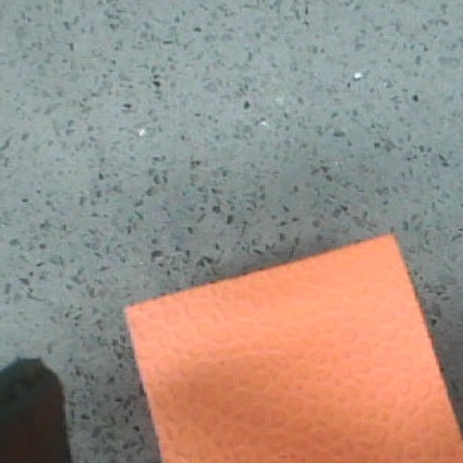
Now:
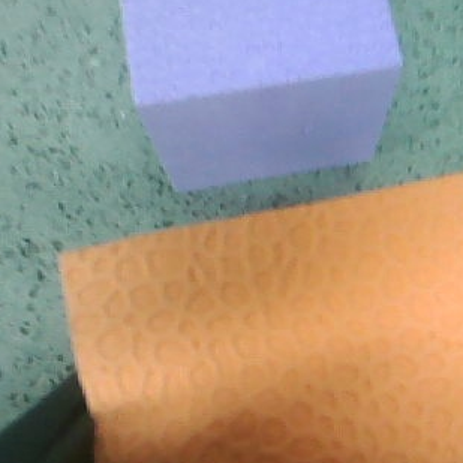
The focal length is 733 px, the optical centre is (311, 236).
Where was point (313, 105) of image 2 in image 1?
out of view
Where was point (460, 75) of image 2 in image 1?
out of view
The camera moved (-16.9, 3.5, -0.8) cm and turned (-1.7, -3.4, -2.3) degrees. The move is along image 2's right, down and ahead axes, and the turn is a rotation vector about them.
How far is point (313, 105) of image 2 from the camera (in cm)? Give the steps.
Match in image 1: out of view, so can't triangulate
Depth ≈ 17.3 cm
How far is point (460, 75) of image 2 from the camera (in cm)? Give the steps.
Match in image 1: out of view, so can't triangulate
Depth ≈ 22.8 cm
